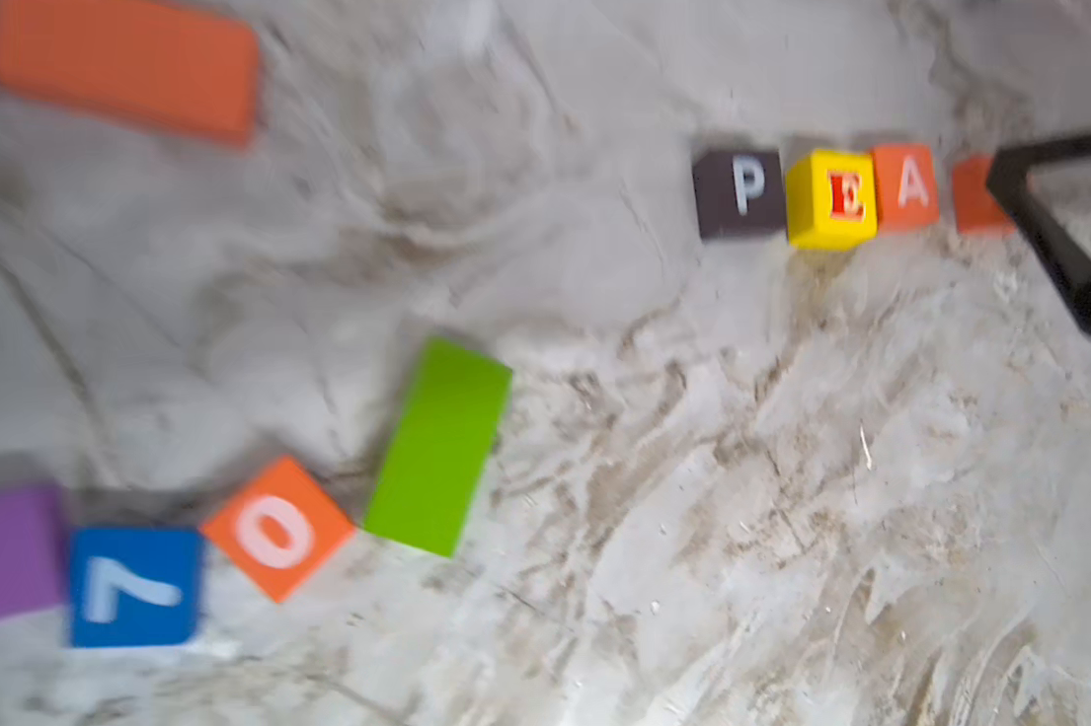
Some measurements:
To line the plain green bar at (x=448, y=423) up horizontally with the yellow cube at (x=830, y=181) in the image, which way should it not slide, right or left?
Left
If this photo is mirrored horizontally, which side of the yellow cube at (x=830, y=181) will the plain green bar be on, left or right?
Right
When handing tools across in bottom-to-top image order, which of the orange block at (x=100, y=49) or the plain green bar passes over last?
The orange block
